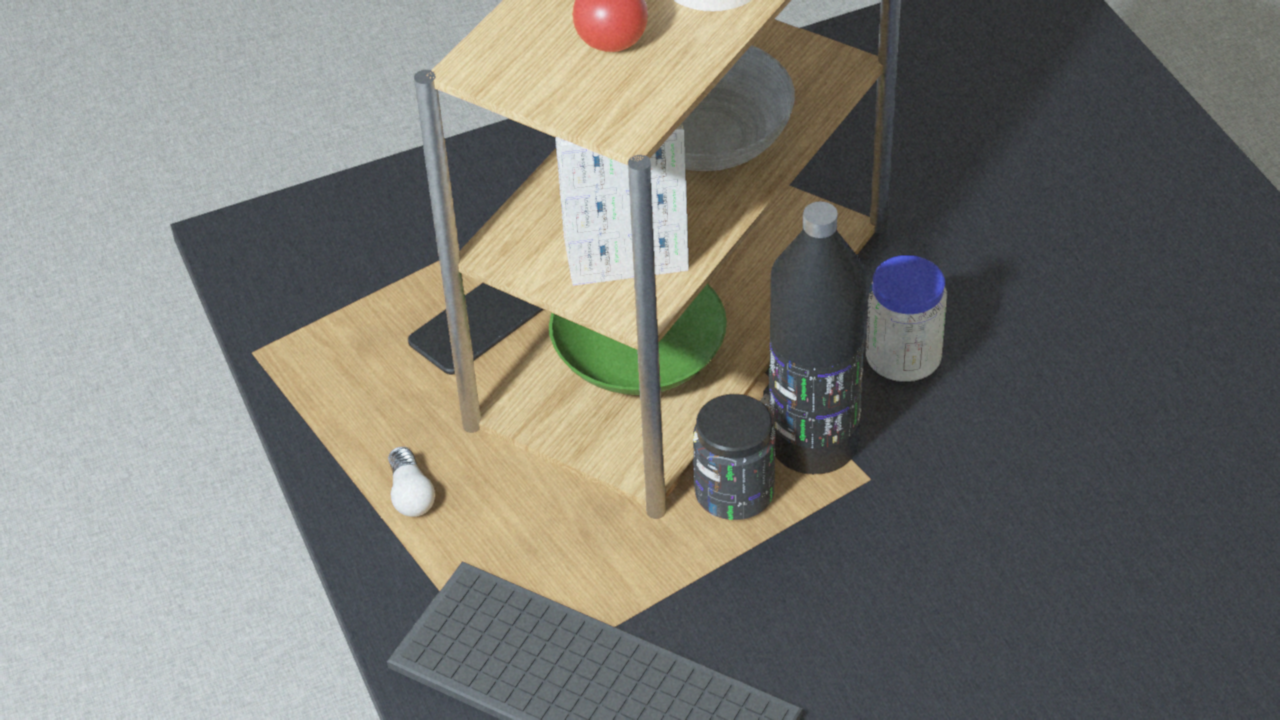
Query: The jar at pixel 734,457 — depth?
Result: 2.18 metres
Query: I need the actual distance from the spot at pixel 1142,262 to the bottle at pixel 817,346, not the on-screen one.
Result: 0.49 metres
Query: Which has more distance from the camera: the spot at pixel 2,17 or the bottle at pixel 817,346?
Result: The spot at pixel 2,17
Query: distance from camera to the bulb at pixel 409,484?
Result: 2.25 metres
Query: Could you estimate how far the keyboard at pixel 560,662 is from the camera?
Result: 2.13 metres
Query: Looking at this photo, what's the depth of the spot at pixel 1142,262?
Result: 2.47 metres
